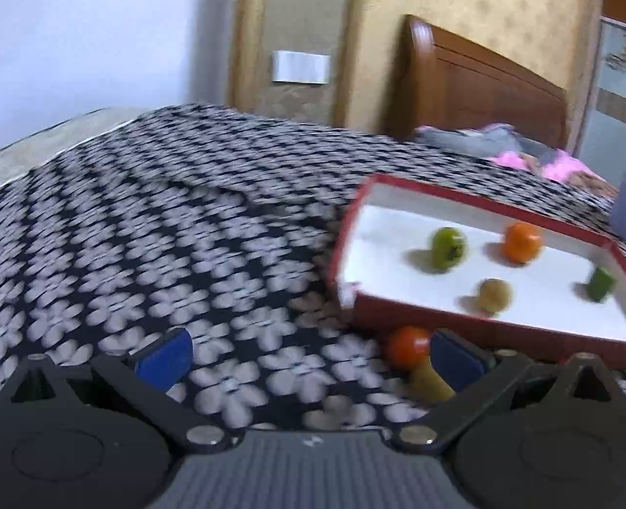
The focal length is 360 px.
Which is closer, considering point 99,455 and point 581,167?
point 99,455

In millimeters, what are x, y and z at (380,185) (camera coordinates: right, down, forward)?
(69, -70, 363)

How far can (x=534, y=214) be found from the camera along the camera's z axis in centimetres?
34.5

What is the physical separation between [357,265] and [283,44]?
2.753 ft

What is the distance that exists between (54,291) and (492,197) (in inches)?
20.88

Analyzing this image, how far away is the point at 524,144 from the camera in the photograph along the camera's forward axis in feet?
4.924

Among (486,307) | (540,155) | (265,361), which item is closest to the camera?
(265,361)

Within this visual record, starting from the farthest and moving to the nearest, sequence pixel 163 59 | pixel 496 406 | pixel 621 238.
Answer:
pixel 163 59
pixel 621 238
pixel 496 406

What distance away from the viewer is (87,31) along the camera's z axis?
615 millimetres

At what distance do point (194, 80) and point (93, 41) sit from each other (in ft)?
1.038

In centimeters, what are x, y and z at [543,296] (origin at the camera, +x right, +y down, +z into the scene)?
(20.6, 3.9, 27.7)

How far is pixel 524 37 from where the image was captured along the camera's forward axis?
1.496 m

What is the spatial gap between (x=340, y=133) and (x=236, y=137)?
0.656ft

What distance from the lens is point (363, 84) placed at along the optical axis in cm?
112.7

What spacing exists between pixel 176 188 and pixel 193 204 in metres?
0.039

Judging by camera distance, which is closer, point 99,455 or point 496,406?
point 99,455

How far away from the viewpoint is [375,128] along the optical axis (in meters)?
1.249

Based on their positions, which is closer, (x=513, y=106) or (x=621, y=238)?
(x=621, y=238)

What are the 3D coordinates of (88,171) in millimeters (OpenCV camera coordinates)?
(-270, -98, 367)

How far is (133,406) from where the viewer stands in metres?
0.068

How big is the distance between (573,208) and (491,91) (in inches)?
45.09

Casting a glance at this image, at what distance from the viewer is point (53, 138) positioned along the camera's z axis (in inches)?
19.17

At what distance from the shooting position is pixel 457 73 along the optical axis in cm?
122.9
